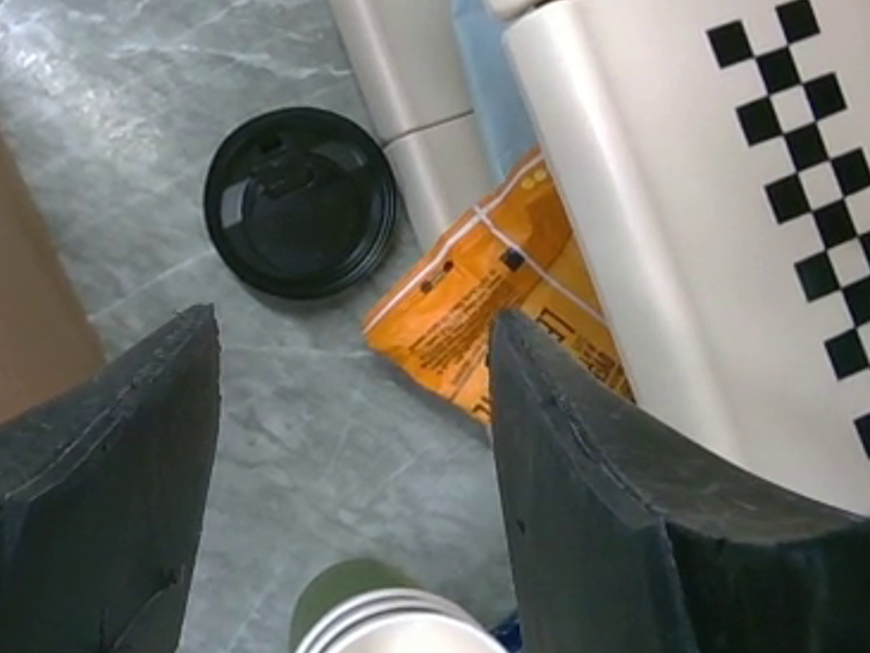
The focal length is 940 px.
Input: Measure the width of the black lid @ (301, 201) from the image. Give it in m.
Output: 0.092m
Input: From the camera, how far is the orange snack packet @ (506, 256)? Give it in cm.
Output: 42.0cm
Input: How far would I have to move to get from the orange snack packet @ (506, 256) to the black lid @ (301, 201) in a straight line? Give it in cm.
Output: 10.4cm
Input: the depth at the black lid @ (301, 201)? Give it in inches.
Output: 17.9in
